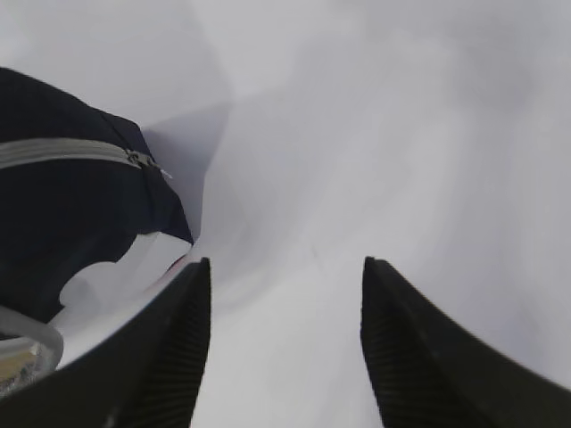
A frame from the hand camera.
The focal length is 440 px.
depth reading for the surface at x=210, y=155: 424 mm
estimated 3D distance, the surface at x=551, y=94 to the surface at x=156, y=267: 383 mm
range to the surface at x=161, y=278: 402 mm
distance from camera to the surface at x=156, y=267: 373 mm
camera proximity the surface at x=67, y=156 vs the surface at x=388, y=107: the surface at x=67, y=156
